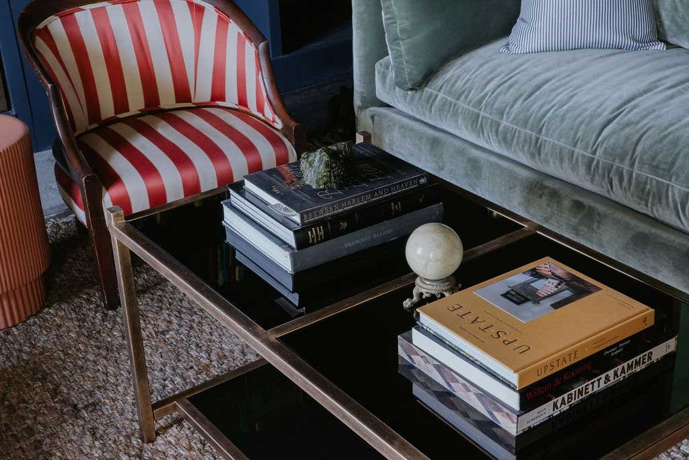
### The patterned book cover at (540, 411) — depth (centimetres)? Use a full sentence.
The patterned book cover at (540, 411) is at a depth of 156.7 centimetres.

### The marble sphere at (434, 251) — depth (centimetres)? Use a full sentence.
The marble sphere at (434, 251) is at a depth of 176.0 centimetres.

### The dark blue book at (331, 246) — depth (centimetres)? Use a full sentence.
The dark blue book at (331, 246) is at a depth of 188.6 centimetres.

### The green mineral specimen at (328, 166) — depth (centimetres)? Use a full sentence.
The green mineral specimen at (328, 166) is at a depth of 190.9 centimetres.

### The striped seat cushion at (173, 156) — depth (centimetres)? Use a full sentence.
The striped seat cushion at (173, 156) is at a depth of 255.1 centimetres.

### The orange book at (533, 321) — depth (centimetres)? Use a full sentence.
The orange book at (533, 321) is at a depth of 163.4 centimetres.

